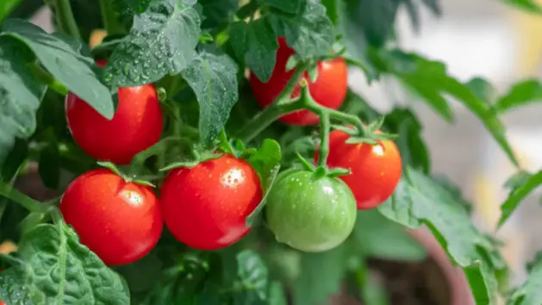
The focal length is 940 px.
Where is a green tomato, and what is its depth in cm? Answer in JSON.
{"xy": [310, 210], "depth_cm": 32.9}
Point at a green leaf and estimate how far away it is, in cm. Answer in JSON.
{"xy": [442, 84], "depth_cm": 42.9}
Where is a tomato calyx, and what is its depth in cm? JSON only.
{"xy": [322, 169], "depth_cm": 33.4}
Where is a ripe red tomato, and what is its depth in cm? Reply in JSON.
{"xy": [121, 127], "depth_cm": 33.4}
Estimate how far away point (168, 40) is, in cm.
31.4
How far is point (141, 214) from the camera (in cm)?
32.7
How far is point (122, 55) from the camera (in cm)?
31.1
